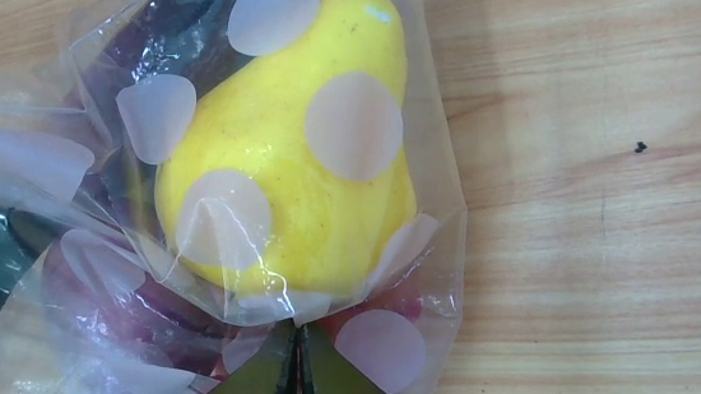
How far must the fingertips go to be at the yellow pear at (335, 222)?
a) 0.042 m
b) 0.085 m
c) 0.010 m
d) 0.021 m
a) 0.042 m
